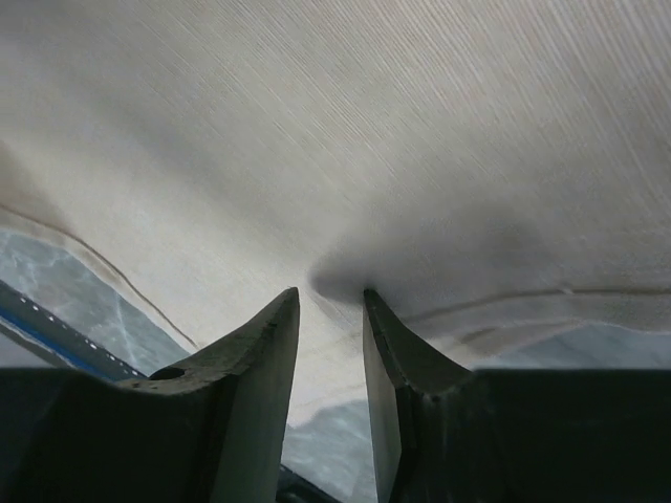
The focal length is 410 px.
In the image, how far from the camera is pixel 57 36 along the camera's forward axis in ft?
0.426

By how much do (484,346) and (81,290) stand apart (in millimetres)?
245

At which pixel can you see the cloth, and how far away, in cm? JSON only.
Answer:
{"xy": [368, 136], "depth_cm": 11.1}

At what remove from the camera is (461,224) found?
117mm

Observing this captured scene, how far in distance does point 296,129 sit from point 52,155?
12.3cm

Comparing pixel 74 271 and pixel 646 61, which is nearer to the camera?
pixel 646 61

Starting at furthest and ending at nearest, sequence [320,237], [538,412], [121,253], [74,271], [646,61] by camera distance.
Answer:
[74,271]
[121,253]
[320,237]
[646,61]
[538,412]

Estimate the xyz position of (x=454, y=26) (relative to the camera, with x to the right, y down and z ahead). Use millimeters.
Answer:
(23, -47, 86)

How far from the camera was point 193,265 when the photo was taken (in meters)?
0.186

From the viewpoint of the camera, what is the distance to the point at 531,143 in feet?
0.312

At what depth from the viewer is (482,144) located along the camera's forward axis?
100mm

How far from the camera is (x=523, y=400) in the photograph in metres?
0.032

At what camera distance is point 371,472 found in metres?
0.267

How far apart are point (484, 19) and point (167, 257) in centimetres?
16.2

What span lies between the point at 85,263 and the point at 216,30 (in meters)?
0.179

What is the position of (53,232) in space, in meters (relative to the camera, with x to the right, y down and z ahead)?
(-0.157, -0.009, 0.221)

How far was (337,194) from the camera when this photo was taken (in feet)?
0.419

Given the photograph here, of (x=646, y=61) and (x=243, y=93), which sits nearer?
(x=646, y=61)
